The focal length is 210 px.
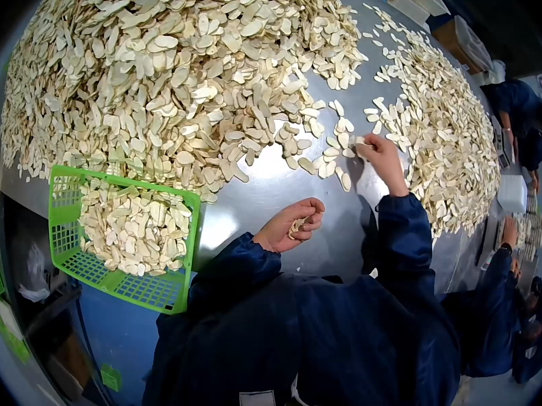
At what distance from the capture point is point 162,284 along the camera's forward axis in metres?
0.354

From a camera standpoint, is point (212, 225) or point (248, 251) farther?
point (212, 225)

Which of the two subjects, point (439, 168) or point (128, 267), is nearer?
point (128, 267)

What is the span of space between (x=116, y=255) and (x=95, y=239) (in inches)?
3.15

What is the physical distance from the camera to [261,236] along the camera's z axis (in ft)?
1.199

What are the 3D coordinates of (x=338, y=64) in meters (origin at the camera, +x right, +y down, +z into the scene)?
(0.153, -0.323, 0.386)

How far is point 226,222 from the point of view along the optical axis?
39.1 centimetres

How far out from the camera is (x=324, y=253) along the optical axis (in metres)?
0.424

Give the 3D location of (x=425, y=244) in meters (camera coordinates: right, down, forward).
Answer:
(0.305, 0.077, 0.322)

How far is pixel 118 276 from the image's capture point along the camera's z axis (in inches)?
12.64

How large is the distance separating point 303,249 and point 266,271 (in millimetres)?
94

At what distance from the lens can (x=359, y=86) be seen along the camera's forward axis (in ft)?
1.403

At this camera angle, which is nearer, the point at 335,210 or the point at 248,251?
the point at 248,251

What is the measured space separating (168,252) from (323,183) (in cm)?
33.4

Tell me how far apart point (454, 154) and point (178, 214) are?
0.708 meters

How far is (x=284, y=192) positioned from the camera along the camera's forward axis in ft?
1.322

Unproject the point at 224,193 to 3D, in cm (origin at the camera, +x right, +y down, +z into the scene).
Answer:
(-8.7, -1.9, 38.8)

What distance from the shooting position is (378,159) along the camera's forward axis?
1.118ft

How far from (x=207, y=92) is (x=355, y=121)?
326 mm

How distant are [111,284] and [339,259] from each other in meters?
0.479

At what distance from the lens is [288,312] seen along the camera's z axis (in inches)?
8.57
